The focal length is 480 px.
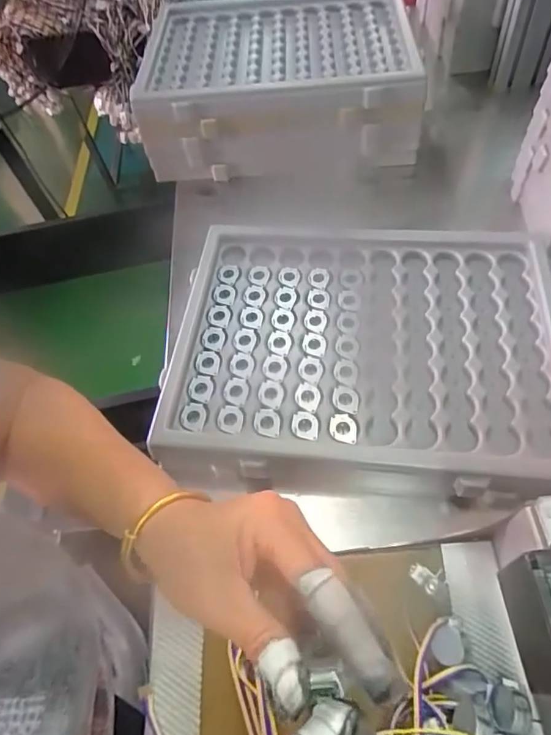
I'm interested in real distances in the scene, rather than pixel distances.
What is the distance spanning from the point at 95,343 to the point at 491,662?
807mm

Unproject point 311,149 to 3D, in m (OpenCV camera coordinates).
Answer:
(0.054, -0.322, 0.675)

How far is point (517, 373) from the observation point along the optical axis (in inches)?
18.34

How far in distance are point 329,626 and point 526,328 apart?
1.311 feet

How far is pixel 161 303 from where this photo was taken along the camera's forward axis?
938 millimetres

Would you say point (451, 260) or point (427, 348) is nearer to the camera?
point (427, 348)

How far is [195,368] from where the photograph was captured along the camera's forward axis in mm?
502

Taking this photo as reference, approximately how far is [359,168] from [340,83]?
13.6 cm

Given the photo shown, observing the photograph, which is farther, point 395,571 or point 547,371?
point 547,371

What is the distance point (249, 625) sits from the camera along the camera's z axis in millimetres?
216

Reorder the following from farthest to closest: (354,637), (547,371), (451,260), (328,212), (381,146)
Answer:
1. (328,212)
2. (381,146)
3. (451,260)
4. (547,371)
5. (354,637)

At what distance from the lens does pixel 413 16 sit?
38.41 inches

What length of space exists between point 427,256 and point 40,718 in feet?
1.673

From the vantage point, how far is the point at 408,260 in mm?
552

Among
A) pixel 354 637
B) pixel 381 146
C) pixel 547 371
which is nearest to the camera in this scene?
pixel 354 637

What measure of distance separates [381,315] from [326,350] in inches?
2.94

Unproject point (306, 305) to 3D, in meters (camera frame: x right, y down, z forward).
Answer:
(0.035, -0.070, 0.524)

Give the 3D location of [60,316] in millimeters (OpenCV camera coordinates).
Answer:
(-420, -104, 954)

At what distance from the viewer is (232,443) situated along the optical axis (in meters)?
0.451

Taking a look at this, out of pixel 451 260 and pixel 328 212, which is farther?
pixel 328 212

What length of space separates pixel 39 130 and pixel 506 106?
62.89 inches

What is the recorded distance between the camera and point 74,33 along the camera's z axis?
135.7 cm

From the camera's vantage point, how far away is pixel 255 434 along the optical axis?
0.456 m
